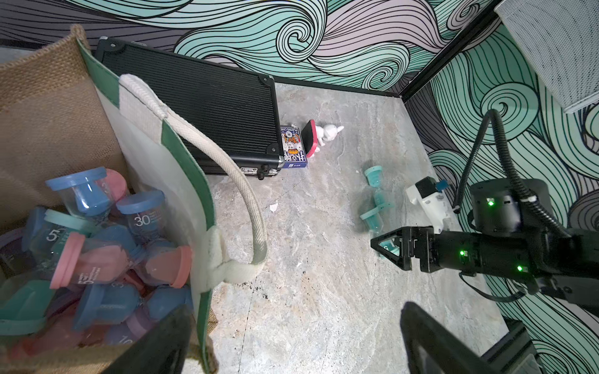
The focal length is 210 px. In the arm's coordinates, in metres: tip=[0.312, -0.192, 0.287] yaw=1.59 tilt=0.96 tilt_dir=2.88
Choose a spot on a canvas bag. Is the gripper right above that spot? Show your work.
Canvas bag: at (48, 113)
Going straight down, the gripper lands at: (230, 300)
Gap right in the picture ≈ -0.172 m
Gap up in the picture ≈ 0.126 m
Picture right, in the arm's axes = (cos(yaw), sin(yaw)) = (cos(1.59), sin(1.59)) = (-0.019, 1.000)
Picture up, in the arm's axes = (-sin(yaw), cos(yaw)) = (-1.000, -0.019)
Move = gap right * picture right + gap up * picture up = -0.172 * (-0.019, 1.000) + 0.126 * (-1.000, -0.019) = (-0.123, -0.174) m
Target = tip + move = (0.312, -0.192) + (-0.123, -0.174) = (0.189, -0.366) m
Length of the move = sqrt((-0.123)^2 + (-0.174)^2) = 0.213 m
Lined up (within 0.02 m)? 0.213 >= 0.02, so no
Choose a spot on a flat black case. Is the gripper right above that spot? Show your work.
Flat black case: at (211, 107)
Going straight down, the gripper lands at: (230, 300)
Gap right in the picture ≈ -0.076 m
Gap up in the picture ≈ 0.289 m
Picture right, in the arm's axes = (cos(yaw), sin(yaw)) = (cos(1.59), sin(1.59)) = (-0.019, 1.000)
Picture up, in the arm's axes = (-sin(yaw), cos(yaw)) = (-1.000, -0.019)
Move = gap right * picture right + gap up * picture up = -0.076 * (-0.019, 1.000) + 0.289 * (-1.000, -0.019) = (-0.288, -0.081) m
Target = tip + move = (0.312, -0.192) + (-0.288, -0.081) = (0.024, -0.273) m
Length of the move = sqrt((-0.288)^2 + (-0.081)^2) = 0.299 m
Lined up (within 0.02 m)? 0.299 >= 0.02, so no
